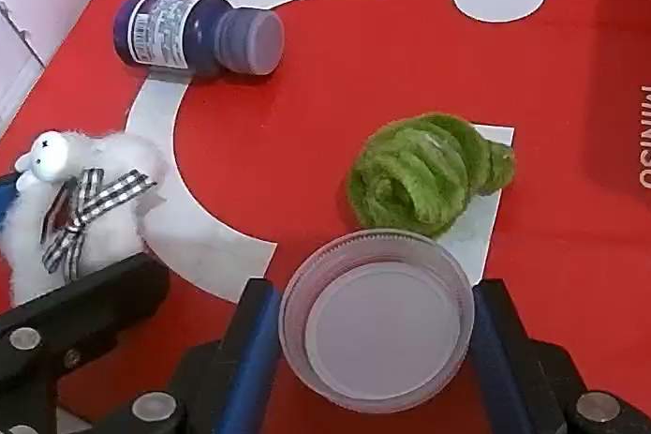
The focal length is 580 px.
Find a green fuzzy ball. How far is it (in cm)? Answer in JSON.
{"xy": [423, 180], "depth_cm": 12.1}
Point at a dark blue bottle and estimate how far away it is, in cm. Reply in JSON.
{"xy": [199, 35], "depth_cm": 17.3}
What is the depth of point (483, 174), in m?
0.133
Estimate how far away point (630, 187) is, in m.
0.138
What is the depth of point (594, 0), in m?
0.174
